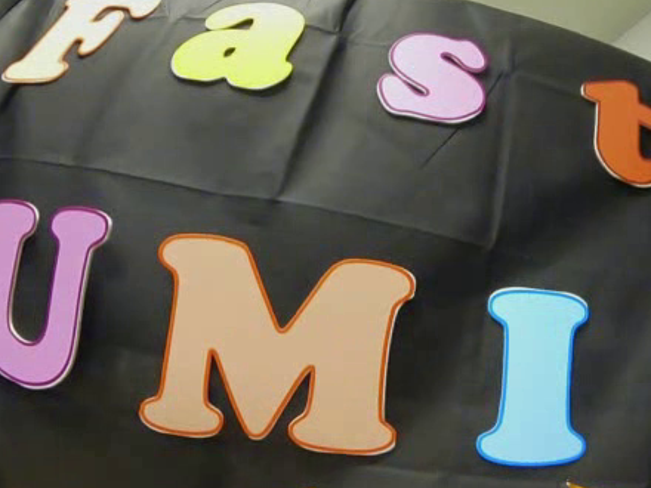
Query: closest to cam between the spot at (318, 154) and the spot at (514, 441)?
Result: the spot at (514, 441)
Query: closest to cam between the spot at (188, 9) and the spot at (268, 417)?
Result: the spot at (268, 417)
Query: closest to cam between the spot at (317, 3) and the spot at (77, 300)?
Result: the spot at (77, 300)
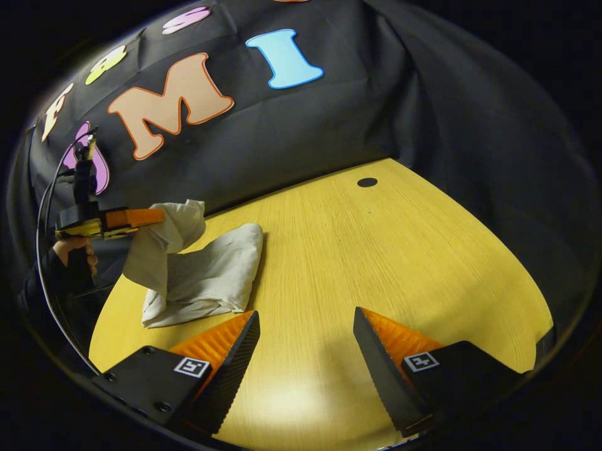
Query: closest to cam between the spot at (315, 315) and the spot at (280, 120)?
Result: the spot at (315, 315)
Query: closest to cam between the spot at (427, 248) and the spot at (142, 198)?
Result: the spot at (427, 248)
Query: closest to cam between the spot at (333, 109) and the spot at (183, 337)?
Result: the spot at (183, 337)
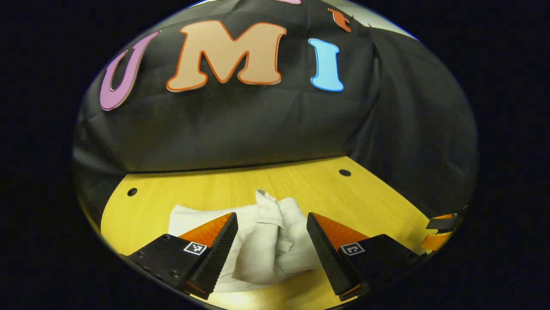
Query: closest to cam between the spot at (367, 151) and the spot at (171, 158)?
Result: the spot at (171, 158)
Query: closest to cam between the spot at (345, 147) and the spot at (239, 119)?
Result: the spot at (239, 119)
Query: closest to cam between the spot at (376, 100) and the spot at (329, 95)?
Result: the spot at (329, 95)
